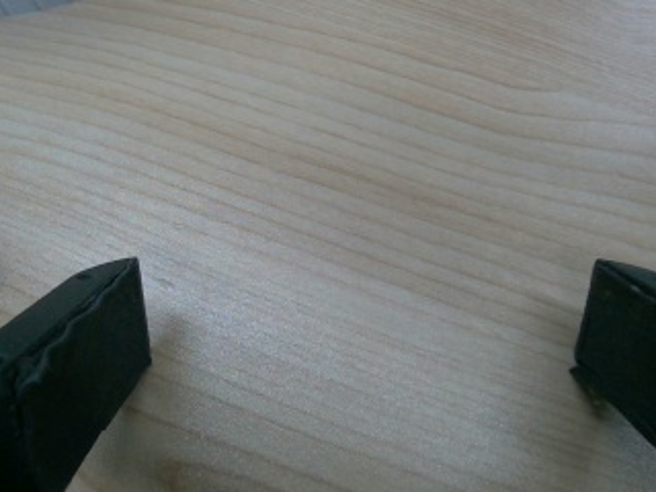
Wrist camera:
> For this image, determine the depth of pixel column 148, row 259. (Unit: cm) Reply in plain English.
In camera coordinates, pixel column 148, row 259 has a depth of 10.5 centimetres.
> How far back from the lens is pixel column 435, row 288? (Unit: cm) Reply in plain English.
In camera coordinates, pixel column 435, row 288 has a depth of 10.2 centimetres.
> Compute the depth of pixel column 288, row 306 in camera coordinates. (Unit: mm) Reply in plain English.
From where the picture was taken, pixel column 288, row 306 is about 99 millimetres away.
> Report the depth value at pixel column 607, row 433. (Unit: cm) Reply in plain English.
In camera coordinates, pixel column 607, row 433 has a depth of 8.8 centimetres.
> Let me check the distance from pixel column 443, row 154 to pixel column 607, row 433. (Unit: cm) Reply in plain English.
The vector from pixel column 443, row 154 to pixel column 607, row 433 has a length of 7.3 centimetres.
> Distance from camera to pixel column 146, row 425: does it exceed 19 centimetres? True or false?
false
